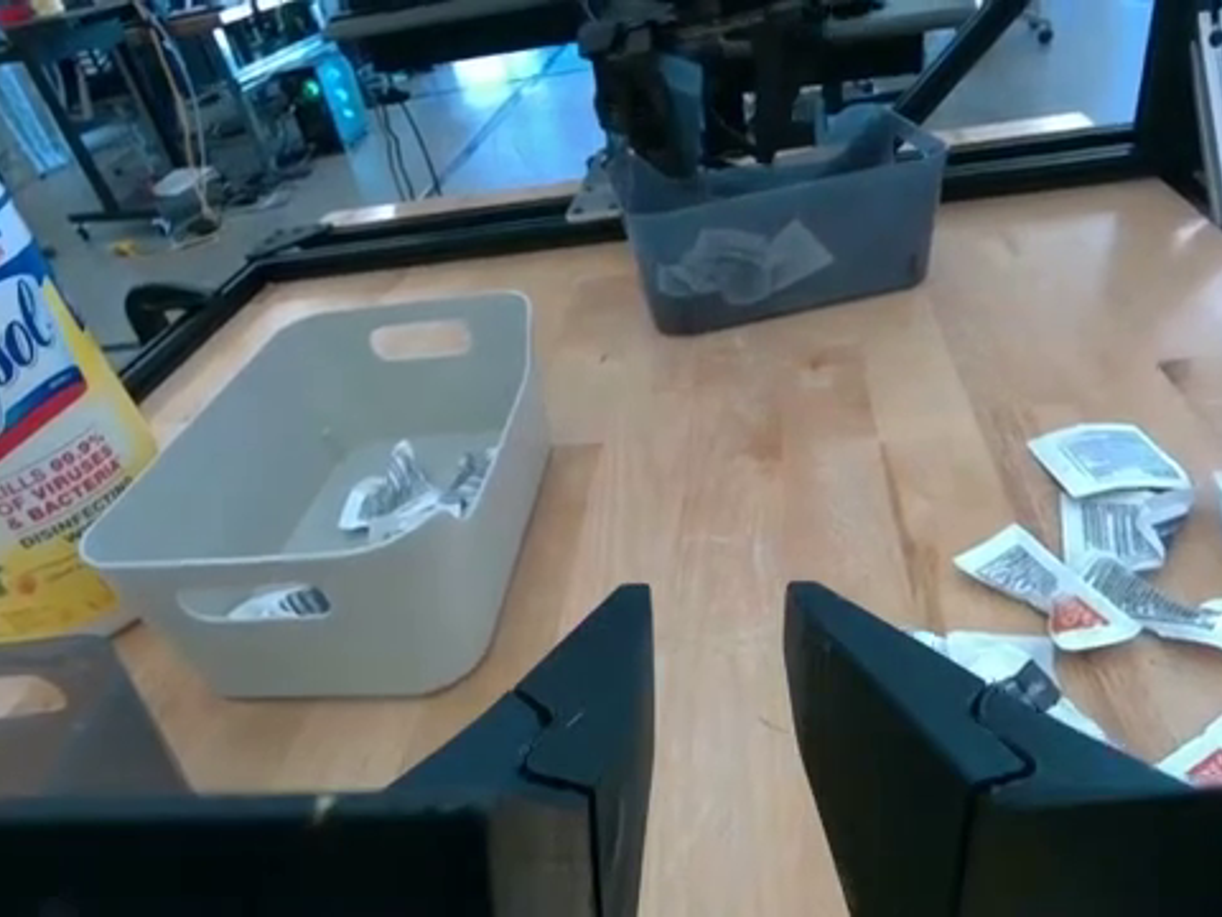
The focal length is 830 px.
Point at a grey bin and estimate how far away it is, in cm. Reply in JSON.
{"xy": [790, 238], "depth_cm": 48.8}
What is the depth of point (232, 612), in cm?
29.7
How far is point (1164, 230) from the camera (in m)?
0.525
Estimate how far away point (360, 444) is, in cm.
46.2
